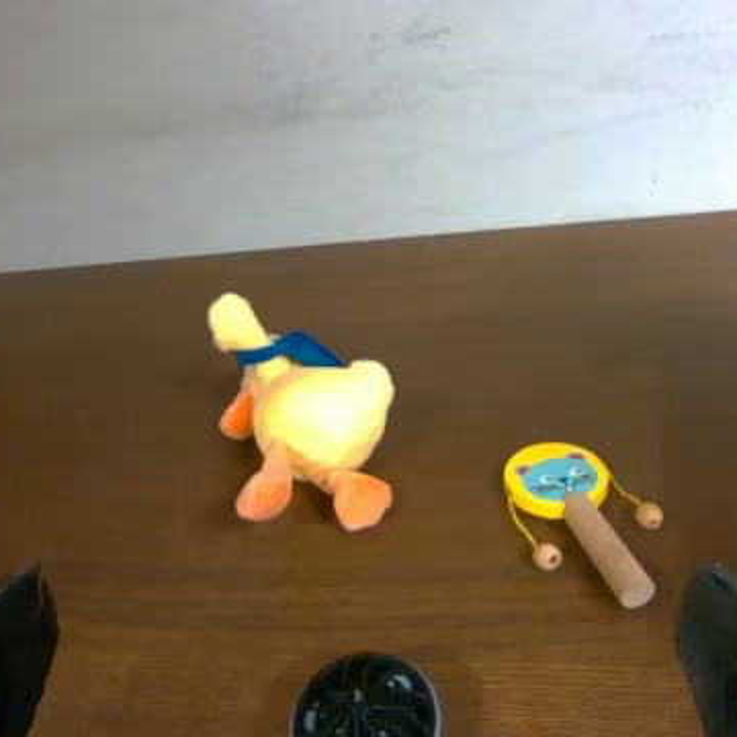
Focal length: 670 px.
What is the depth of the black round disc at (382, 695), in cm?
24.0
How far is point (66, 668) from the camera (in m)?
0.289
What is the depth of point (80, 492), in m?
0.387
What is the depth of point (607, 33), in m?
0.516
